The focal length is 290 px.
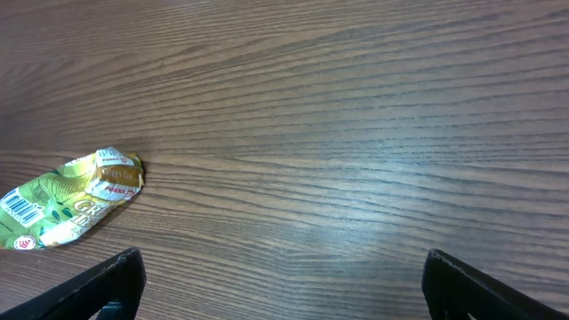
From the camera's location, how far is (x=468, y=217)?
7.70 inches

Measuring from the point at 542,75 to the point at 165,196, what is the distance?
1.040 ft

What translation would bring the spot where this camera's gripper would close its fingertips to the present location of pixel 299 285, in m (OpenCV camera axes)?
(0.013, 0.062, 0.123)

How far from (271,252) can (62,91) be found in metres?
0.331

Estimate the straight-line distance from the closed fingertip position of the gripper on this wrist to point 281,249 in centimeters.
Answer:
13.9

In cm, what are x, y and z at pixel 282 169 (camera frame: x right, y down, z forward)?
(0.0, 0.9, 24.4)

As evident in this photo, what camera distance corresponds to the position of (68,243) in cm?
29.4

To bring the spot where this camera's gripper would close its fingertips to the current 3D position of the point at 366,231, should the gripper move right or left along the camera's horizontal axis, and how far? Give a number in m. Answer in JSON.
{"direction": "right", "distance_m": 0.063}

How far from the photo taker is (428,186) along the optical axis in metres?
0.208

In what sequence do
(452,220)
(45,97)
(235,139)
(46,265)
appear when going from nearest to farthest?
(452,220) < (235,139) < (46,265) < (45,97)

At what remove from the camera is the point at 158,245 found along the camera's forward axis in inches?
10.32

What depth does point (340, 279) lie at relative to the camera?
210 mm

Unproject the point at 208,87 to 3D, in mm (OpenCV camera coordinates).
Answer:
(-73, -71, 288)

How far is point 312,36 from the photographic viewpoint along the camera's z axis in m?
0.266

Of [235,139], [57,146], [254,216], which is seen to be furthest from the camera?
[57,146]

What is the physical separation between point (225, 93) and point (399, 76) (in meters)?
0.157

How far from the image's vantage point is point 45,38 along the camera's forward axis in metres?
0.391

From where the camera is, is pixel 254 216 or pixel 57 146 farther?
pixel 57 146

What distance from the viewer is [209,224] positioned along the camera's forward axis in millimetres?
252

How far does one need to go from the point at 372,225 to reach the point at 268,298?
9.8 centimetres

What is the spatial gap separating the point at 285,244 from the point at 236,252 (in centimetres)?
4.3

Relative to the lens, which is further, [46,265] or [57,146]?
[57,146]

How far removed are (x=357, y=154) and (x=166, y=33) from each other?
0.254m

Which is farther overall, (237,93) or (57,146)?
(57,146)

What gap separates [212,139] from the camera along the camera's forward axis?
0.892 feet

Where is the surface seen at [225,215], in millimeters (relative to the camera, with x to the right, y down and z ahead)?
(-49, 49, 249)

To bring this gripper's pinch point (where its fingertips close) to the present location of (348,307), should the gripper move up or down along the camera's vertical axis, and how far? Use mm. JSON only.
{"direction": "down", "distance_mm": 71}
